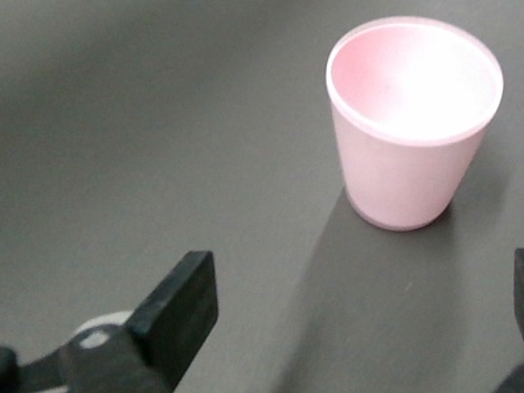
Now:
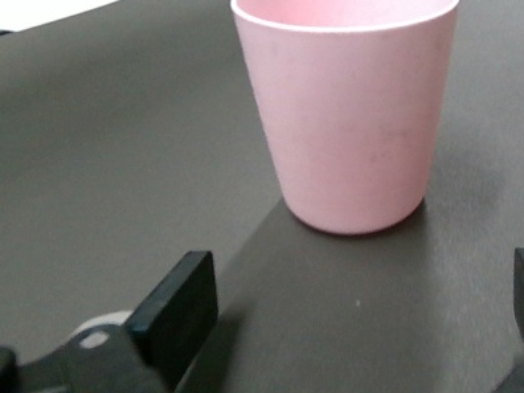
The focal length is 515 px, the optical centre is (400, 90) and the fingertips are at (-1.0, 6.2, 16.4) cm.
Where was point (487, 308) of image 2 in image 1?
[494, 301]
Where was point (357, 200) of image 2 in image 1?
[404, 197]
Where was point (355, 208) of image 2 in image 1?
[401, 204]
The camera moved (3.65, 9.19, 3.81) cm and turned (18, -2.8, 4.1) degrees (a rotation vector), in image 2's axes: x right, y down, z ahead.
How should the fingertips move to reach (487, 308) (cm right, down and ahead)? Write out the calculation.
Same point in image 1: (494, 301)
Lens distortion: small
Without the rotation = (494, 301) rotated by (-18, 2.8, -4.1) degrees = (568, 520)
Shift in y = 520 - 308 = 212 px
Pixels from centre = 520 - 90 = 430 px
Depth = (focal length · move down - pixels from centre · move ahead) / shift = (515 · 9.19 - 430 · 3.81) / 212 = (4732.85 - 1638.3) / 212 = 3094.55 / 212 = 14.6 cm
Right of the camera = (x - centre x) · depth / focal length = (487 - 400) · 14.6 / 515 = 2.5 cm
Down from the camera = (y - centre y) · depth / focal length = (308 - 90) · 14.6 / 515 = 6.2 cm
From the fingertips = (right, down, depth) - fingertips = (2.5, 6.2, 14.6) - (-1.0, 6.2, 16.4) = (3.5, 0.0, -1.8) cm
If I closed now, would that point be between the fingertips? maybe
